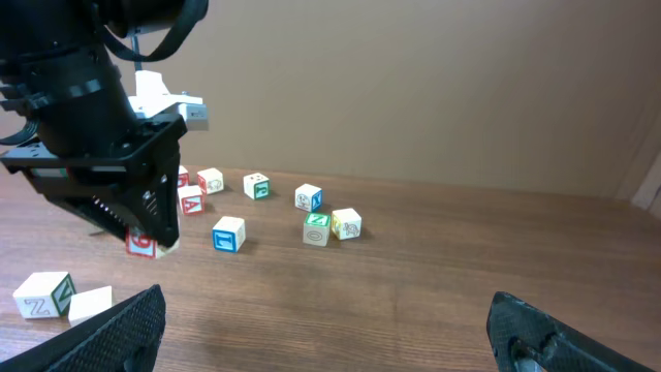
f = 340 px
If the green-lettered cube located at [317, 221] is going to bump into the bird cube located at [42, 296] by moving sideways, it has to move which way in the picture, left or right?
=> Left
Starting from the centre of the picture, which direction leads away from the bird cube located at [42, 296], right or left?
=> Right
Suppose the wrist-camera picture is spun 180 degrees. Of the blue-lettered cube located at [308, 194] or the bird cube located at [42, 296], which ends up closer to the image's bottom?
=> The blue-lettered cube
Which fits the blank to make this false, closer to or farther from: 'the bird cube located at [42, 296] is ___ the camera than the baseball cube located at [347, 221]'?
=> Farther from
